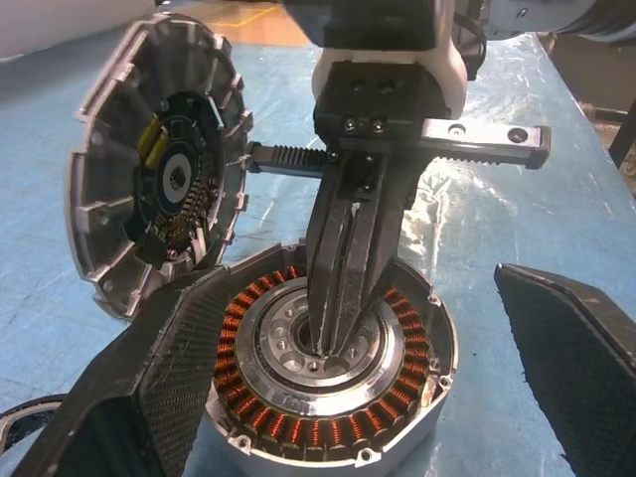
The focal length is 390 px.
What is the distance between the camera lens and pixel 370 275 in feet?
0.408

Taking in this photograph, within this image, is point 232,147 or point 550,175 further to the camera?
point 550,175

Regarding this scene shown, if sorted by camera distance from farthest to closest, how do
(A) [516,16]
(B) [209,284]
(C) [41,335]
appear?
(A) [516,16] → (C) [41,335] → (B) [209,284]

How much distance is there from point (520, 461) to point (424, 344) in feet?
0.166

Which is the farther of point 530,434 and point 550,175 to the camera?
point 550,175

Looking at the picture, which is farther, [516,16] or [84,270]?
[516,16]

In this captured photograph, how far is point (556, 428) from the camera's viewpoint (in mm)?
75

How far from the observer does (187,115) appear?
0.117 m

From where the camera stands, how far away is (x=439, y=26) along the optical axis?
119 mm

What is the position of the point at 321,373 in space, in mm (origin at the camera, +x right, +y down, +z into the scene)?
(0, 42, 124)

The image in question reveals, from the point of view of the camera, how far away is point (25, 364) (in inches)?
6.27

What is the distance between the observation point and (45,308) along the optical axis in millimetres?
182

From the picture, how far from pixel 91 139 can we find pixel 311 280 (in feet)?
0.239

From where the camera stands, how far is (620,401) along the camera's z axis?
0.061m

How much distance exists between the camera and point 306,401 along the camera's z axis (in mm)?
117

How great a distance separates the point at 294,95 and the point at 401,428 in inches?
14.74

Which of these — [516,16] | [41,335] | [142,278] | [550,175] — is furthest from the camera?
[550,175]

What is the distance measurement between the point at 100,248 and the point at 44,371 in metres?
0.102

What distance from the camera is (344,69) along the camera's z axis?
13.9 cm

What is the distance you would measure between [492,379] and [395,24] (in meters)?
0.133

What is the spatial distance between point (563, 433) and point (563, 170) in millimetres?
275

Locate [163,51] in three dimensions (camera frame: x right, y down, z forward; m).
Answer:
(-0.040, -0.048, 0.098)

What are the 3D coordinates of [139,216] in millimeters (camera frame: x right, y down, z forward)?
(-48, -7, 104)
